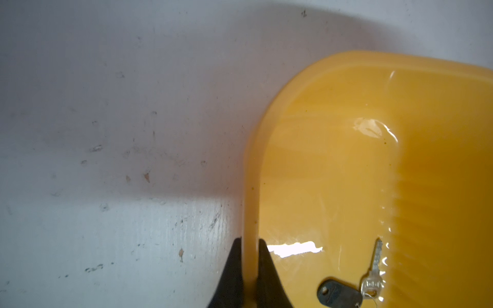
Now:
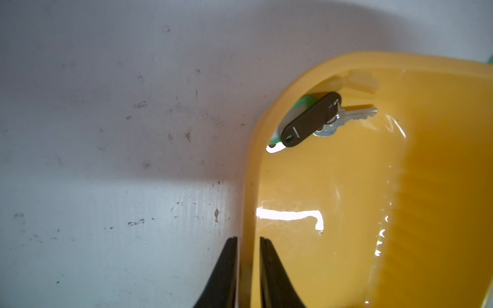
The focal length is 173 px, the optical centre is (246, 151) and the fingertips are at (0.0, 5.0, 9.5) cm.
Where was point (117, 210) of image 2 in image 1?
[73, 256]
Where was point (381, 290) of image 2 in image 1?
out of view
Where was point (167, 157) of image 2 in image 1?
[125, 198]
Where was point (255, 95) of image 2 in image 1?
[215, 132]
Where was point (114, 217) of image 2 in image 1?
[70, 264]
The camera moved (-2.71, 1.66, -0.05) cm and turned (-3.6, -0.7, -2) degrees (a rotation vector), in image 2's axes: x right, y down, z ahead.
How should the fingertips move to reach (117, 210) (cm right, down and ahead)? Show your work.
Match in image 1: (73, 256)
Lens distortion: small
Without the rotation = (73, 256) rotated by (3.6, 0.7, 2) degrees = (80, 235)
Parallax in x = 80 - 117 = -37 px
Pixels from centre = 80 - 246 = -166 px
Depth = (focal length × move right - pixels from centre × move ahead) / parallax = (173 × (-2.71) - (-166) × (-0.05)) / (-37) = (-468.83 - 8.3) / (-37) = -477.13 / (-37) = 12.9 cm
Right of the camera ≈ -9.7 cm
Down from the camera ≈ 4.1 cm
From the fingertips = (right, down, depth) - fingertips = (-9.7, 4.1, 12.9) - (0.0, 5.0, 9.5) = (-9.7, -0.9, 3.4) cm
Between the fingers? no
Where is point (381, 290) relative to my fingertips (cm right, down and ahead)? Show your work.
Match in image 1: out of view, so can't triangulate
Estimated depth ≈ 16.2 cm
Right of the camera ≈ 12.7 cm
Down from the camera ≈ 12.2 cm
From the fingertips = (right, down, depth) - fingertips = (12.7, 12.2, 16.2) - (0.0, 5.0, 9.5) = (12.7, 7.2, 6.7) cm
Between the fingers? no
